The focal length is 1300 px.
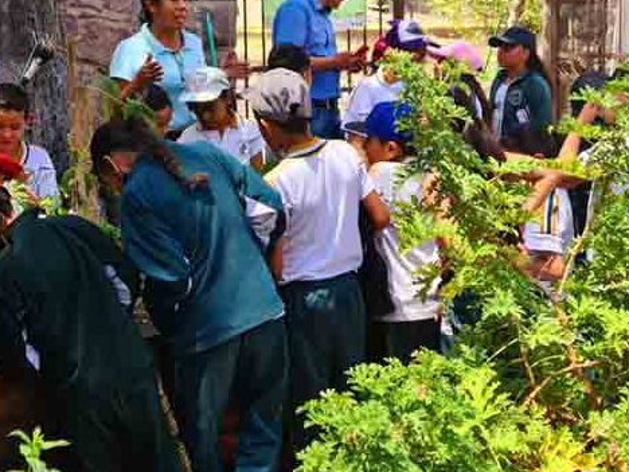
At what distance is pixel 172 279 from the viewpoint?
407cm

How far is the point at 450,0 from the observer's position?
20641mm

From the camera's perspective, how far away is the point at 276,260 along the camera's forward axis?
4458mm

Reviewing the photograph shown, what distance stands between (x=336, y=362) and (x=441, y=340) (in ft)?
1.61

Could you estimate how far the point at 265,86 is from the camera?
4.42m

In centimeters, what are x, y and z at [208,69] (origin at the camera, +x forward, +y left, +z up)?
(486, 40, 63)

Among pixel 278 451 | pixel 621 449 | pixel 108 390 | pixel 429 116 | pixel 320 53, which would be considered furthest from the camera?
pixel 320 53

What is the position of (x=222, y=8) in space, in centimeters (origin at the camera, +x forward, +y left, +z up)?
(722, 51, 127)

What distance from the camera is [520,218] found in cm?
291

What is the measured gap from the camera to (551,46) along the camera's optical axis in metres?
11.6

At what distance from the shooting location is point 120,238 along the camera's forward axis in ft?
13.8

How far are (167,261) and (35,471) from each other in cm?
176

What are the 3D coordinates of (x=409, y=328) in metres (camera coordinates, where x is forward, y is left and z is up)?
(4.82, -0.35, -0.34)

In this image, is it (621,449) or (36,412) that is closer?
(621,449)

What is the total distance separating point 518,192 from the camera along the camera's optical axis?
3.03 meters

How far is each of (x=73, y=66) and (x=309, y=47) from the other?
2197 mm

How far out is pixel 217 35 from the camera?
726 centimetres

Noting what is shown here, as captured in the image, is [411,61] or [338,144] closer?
[411,61]

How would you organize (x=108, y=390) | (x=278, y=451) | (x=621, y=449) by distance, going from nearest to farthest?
(x=621, y=449) < (x=108, y=390) < (x=278, y=451)

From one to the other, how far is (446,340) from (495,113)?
2.50 metres

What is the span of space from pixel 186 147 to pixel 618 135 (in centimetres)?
165

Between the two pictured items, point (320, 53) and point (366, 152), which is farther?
point (320, 53)

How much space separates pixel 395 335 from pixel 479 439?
7.65 feet
